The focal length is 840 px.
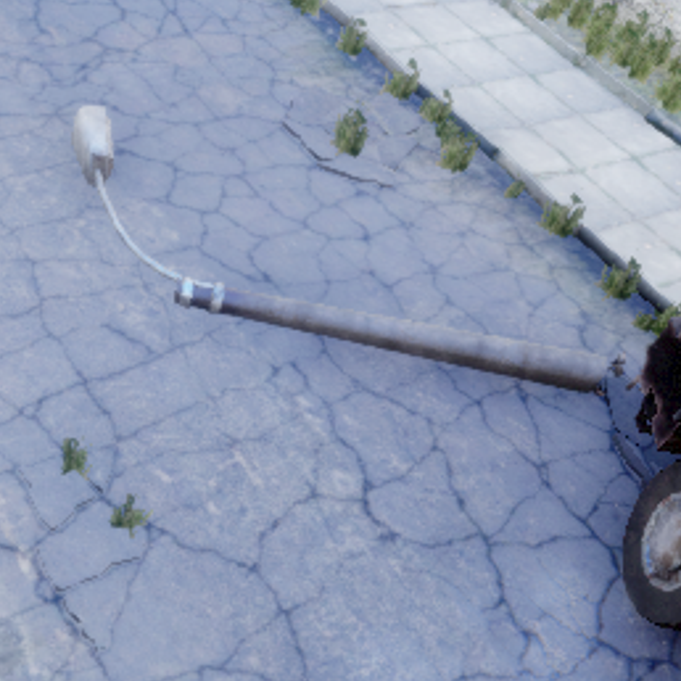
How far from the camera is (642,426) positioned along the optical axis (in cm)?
760

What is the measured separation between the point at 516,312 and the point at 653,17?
778 centimetres

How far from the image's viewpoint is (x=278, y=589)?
6.10m

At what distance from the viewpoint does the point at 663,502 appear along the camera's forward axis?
703 cm

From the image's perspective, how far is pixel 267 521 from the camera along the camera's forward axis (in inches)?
257

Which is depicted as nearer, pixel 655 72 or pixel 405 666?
pixel 405 666

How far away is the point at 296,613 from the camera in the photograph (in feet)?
19.7

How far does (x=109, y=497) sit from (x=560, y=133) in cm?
858

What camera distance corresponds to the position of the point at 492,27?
14.4 metres

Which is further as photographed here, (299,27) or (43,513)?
(299,27)

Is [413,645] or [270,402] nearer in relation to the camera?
[413,645]

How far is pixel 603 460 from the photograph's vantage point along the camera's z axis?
27.0 ft

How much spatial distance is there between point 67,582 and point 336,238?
5117mm

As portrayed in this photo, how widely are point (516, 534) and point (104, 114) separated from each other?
5901 millimetres

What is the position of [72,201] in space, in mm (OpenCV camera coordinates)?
(-2751, -1371, 8667)

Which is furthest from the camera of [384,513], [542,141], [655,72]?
[655,72]

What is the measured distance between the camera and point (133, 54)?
36.4ft

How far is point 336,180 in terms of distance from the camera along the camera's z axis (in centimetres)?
1031

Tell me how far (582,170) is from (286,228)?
4.41m

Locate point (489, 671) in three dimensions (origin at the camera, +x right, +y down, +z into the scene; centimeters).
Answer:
(108, 244, 619)

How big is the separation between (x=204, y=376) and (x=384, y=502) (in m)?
1.91

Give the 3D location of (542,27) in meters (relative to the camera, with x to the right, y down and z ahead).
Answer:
(2.70, -4.32, 14.55)

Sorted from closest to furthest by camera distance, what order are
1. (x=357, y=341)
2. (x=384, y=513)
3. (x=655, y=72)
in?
(x=384, y=513) < (x=357, y=341) < (x=655, y=72)
